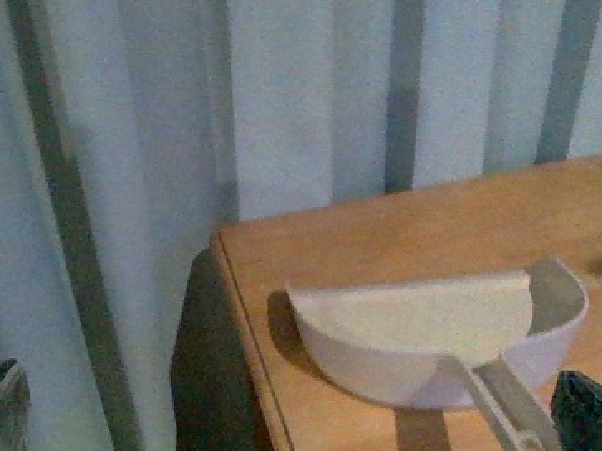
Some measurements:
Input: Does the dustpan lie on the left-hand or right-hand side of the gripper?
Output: I'm going with right.
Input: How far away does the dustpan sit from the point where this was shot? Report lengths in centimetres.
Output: It's about 42.0 centimeters away.
